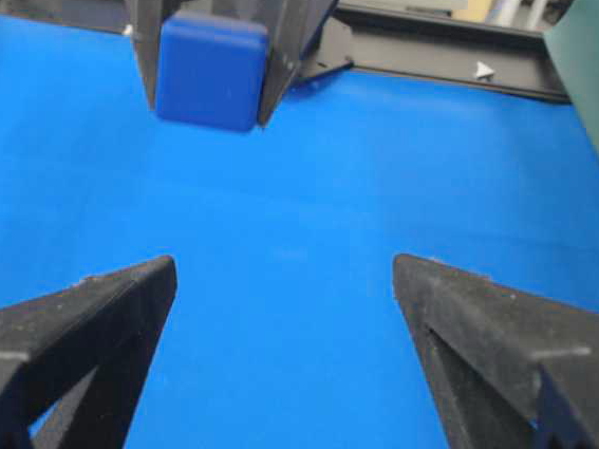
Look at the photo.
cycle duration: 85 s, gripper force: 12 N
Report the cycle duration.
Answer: The cycle duration is 85 seconds.
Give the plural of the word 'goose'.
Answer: Geese
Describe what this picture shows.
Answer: Dark gripper fingers at the top hold a blue block above a flat blue surface, with two more dark gripper fingers at the bottom corners and a dark rail along the back.
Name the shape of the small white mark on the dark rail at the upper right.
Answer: Roughly triangular
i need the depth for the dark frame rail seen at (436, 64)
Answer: 32.5 inches.
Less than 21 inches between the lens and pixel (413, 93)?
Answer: No.
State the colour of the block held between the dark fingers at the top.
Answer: Blue
